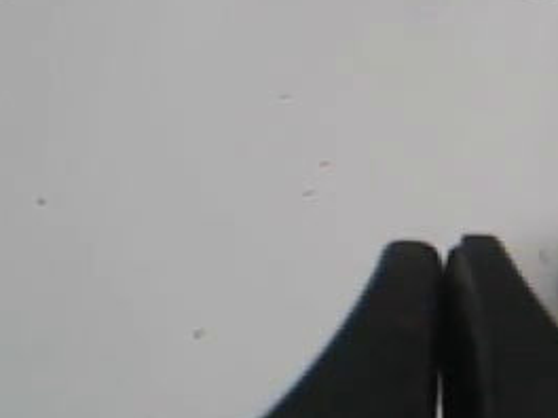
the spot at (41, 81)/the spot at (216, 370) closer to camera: The spot at (216, 370).
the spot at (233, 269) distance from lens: 41 centimetres.
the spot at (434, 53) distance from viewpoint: 58 centimetres.
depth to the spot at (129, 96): 50 centimetres.
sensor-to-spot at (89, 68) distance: 51 centimetres.
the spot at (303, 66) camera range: 54 centimetres.
